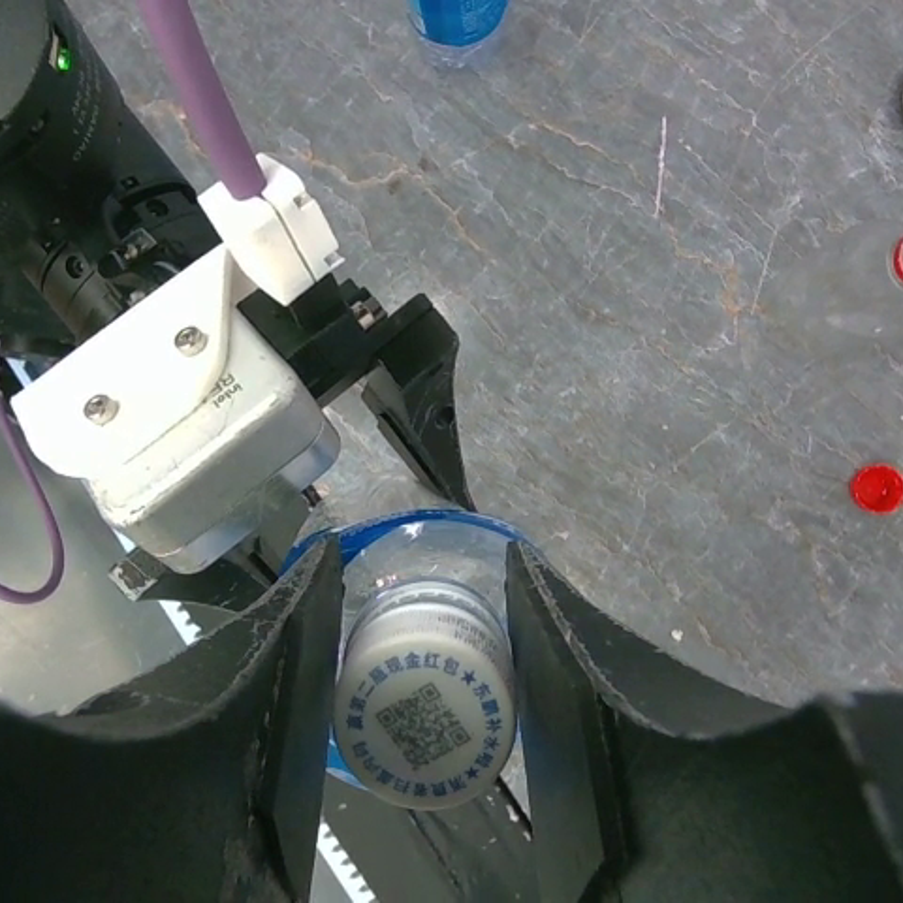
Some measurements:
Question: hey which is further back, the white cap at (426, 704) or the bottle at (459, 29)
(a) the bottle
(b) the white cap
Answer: (a) the bottle

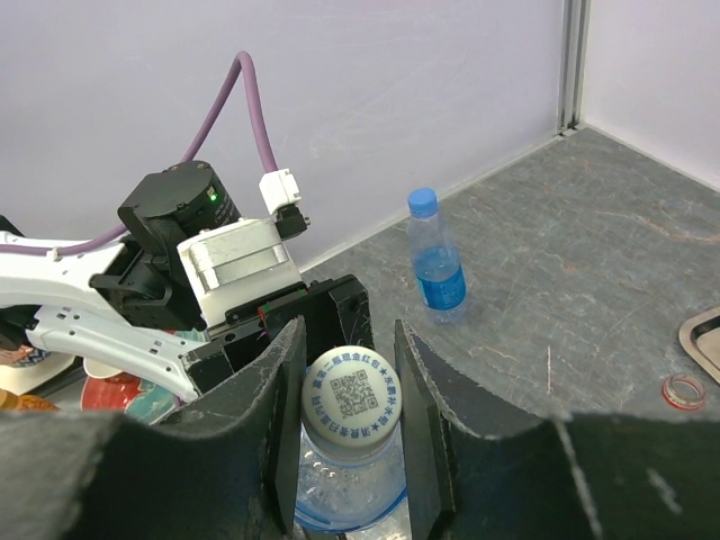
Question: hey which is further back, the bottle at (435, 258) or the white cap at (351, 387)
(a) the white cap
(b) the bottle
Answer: (b) the bottle

